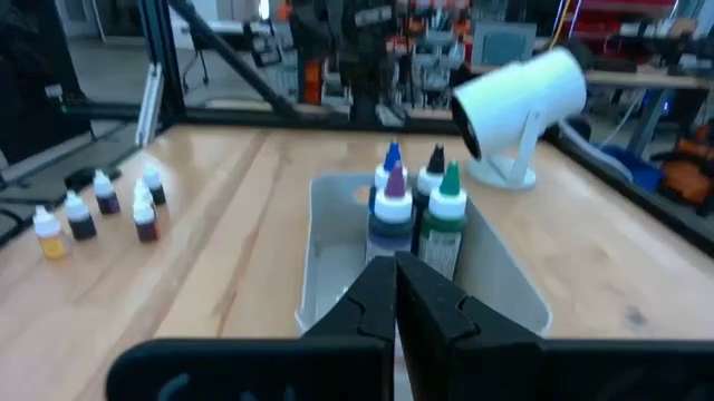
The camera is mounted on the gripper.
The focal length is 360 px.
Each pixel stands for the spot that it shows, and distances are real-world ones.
Query: Give me the direct distance from pixel (301, 19) to pixel (485, 119). Roughly is fine.
Result: Approximately 255 mm
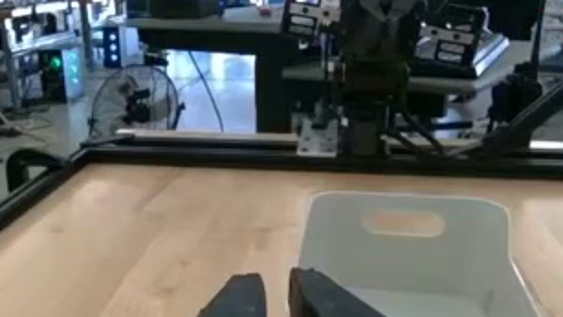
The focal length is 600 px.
Query: Give me the direct distance from pixel (10, 250) to pixel (107, 275). Roughly is fine.
Result: Approximately 120 mm
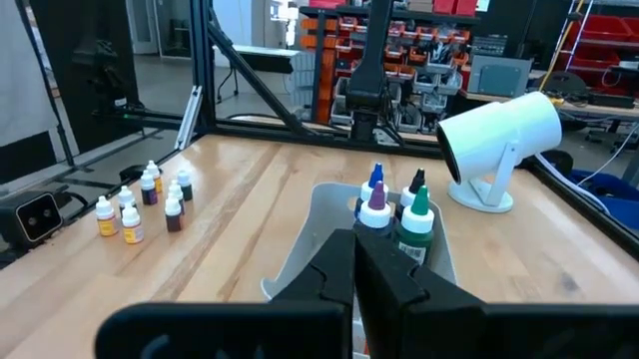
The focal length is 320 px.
Query: Give me the direct distance from the tray @ (312, 231) to pixel (533, 288). Roughly is fine.
Result: Approximately 256 mm
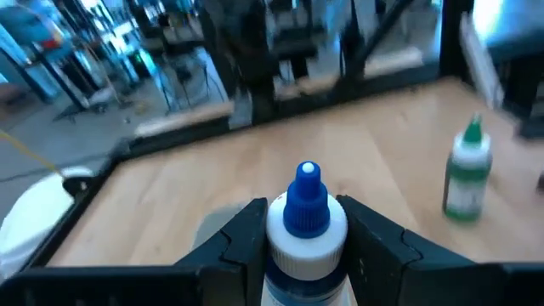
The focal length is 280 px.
Query: Give me the direct distance from pixel (31, 138) to pixel (401, 169). Roughly is fine.
Result: Approximately 5035 mm
